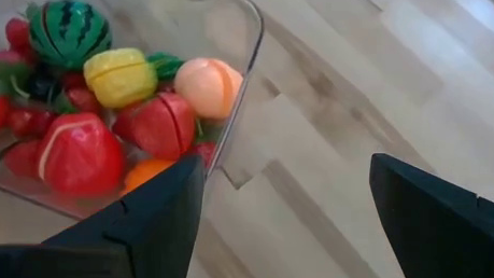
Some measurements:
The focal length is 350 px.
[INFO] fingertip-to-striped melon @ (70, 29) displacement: 163 millimeters left, 17 millimeters up, 183 millimeters forward
